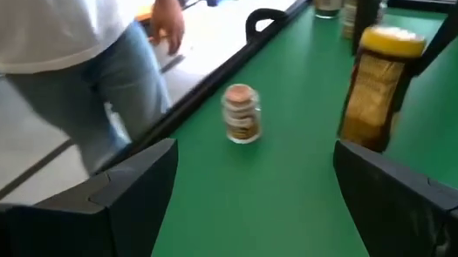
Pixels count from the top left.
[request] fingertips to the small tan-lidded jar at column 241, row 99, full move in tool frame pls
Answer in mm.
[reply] 1 mm left, then 41 mm down, then 179 mm forward
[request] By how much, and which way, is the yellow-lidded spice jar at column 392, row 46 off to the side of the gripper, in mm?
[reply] 116 mm right
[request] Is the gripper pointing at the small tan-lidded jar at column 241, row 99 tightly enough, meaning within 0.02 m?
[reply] no
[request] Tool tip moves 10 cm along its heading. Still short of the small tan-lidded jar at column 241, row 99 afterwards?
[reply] yes
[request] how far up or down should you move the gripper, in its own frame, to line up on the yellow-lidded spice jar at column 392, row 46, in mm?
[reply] 22 mm up
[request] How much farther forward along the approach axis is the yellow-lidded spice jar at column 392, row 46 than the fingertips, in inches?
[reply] 5.0 in
